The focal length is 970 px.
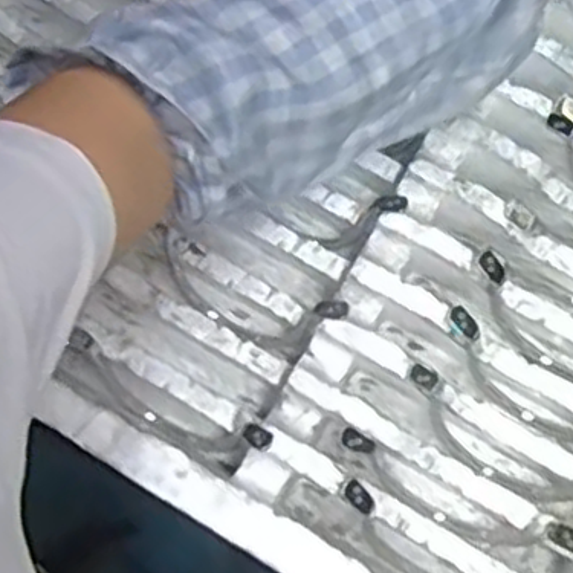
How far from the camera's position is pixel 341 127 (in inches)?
16.81

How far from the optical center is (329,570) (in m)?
0.504

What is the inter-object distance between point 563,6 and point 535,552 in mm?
318

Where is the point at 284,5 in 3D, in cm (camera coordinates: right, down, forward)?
(-0.1, -12.4, 41.6)

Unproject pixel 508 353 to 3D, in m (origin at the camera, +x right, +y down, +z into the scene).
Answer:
(0.125, 0.037, 0.554)

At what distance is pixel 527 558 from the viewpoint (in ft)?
1.847

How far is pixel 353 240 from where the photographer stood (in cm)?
57.7

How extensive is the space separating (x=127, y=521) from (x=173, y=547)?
0.072 metres

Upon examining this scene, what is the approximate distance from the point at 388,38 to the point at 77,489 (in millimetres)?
980

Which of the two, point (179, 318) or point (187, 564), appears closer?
point (179, 318)

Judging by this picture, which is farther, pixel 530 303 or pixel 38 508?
pixel 38 508

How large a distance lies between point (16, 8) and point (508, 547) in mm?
460

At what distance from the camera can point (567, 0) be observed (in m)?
0.569

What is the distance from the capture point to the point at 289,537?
0.511 metres

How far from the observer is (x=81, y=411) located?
0.528m

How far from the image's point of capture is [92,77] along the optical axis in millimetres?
393

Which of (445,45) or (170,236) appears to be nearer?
(445,45)

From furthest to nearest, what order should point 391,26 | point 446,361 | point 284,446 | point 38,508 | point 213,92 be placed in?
point 38,508 → point 446,361 → point 284,446 → point 391,26 → point 213,92

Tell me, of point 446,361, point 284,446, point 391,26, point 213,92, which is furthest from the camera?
point 446,361

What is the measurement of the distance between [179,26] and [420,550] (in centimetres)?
32.0

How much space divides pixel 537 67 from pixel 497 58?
0.127m

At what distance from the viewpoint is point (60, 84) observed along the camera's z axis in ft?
1.291

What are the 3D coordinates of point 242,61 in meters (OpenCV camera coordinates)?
(-0.018, -0.092, 0.390)
